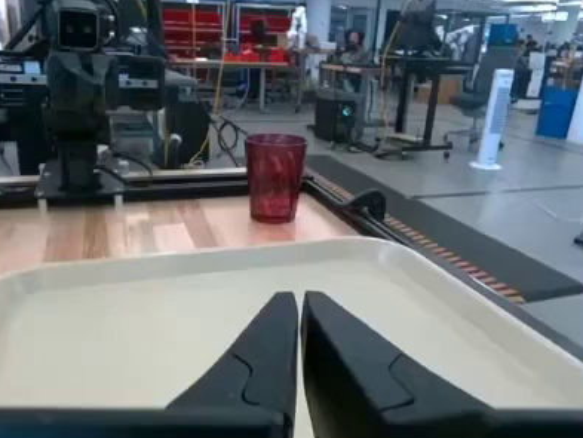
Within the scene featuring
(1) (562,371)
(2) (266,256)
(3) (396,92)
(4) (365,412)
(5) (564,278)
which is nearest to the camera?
(4) (365,412)

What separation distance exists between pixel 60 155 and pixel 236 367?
0.69 metres

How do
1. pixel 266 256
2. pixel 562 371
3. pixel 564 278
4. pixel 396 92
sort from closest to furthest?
1. pixel 562 371
2. pixel 266 256
3. pixel 564 278
4. pixel 396 92

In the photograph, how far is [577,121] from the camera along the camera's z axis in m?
5.09

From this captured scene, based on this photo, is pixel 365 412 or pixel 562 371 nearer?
pixel 365 412

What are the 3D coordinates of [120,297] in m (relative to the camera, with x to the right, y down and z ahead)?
(-0.163, 0.075, 0.451)

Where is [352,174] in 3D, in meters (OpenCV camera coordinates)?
(0.488, -0.361, 4.034)

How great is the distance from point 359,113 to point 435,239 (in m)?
2.12

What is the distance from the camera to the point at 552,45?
18.627 ft

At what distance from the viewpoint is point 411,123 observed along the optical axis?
17.323 feet

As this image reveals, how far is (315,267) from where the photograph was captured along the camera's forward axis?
1.794 ft

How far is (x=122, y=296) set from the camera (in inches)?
17.75

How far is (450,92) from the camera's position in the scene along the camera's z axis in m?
5.74

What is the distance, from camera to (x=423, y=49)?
15.363 ft

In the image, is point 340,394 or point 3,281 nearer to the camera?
point 340,394

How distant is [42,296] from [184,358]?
0.17 meters

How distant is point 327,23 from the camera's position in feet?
17.55

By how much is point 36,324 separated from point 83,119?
35.4cm

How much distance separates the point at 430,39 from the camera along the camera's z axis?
4.66m

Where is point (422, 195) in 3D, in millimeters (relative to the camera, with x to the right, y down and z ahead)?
(951, -172, 3662)

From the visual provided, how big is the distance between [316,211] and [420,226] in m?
2.51

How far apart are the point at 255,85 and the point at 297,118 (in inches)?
22.85

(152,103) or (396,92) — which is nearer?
(152,103)
